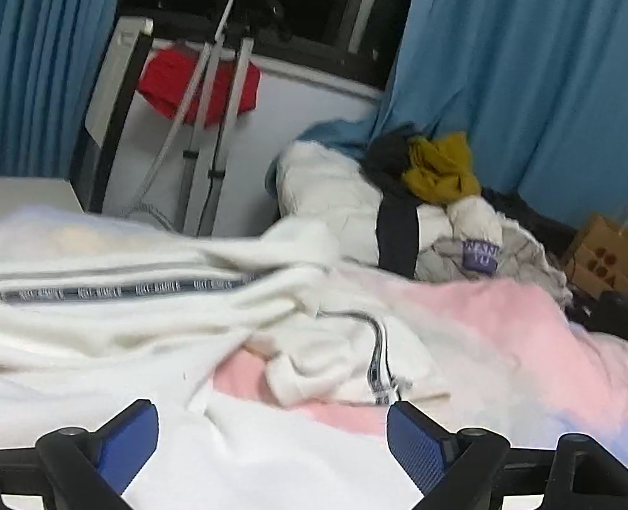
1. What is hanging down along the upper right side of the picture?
It is a blue curtain.
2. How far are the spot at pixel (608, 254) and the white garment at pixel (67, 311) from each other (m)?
1.9
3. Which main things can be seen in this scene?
clothes, bedding, curtains, a window, metal poles, a cardboard box, gripper fingers
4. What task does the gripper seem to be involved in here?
handling or folding clothes
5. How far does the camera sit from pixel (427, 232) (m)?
1.3
